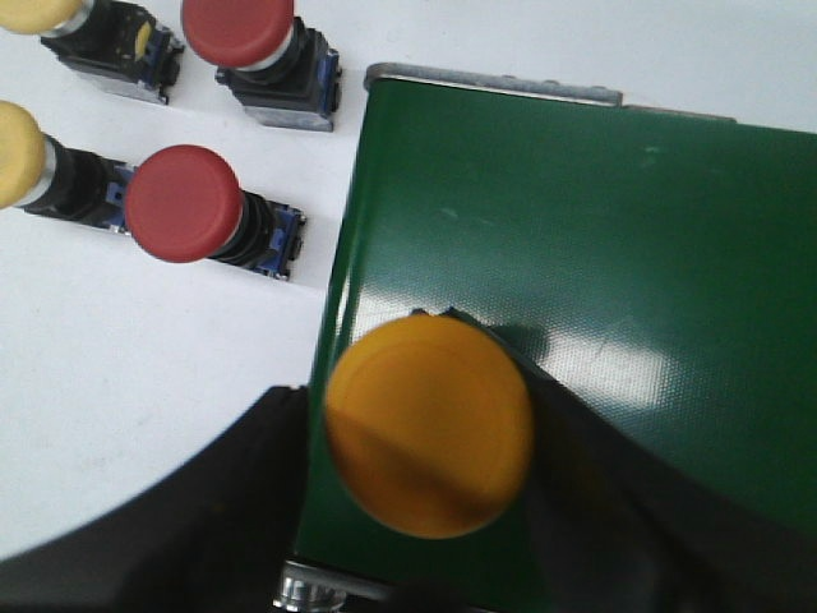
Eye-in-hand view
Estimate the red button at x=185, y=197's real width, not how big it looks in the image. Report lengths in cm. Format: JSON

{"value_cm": 3.7}

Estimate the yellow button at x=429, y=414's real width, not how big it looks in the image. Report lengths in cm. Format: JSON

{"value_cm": 3.6}

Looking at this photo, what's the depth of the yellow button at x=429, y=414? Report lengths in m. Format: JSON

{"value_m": 0.108}

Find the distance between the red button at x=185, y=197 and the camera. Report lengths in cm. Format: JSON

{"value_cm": 20.0}

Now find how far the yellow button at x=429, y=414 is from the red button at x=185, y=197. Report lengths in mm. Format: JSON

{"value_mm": 128}

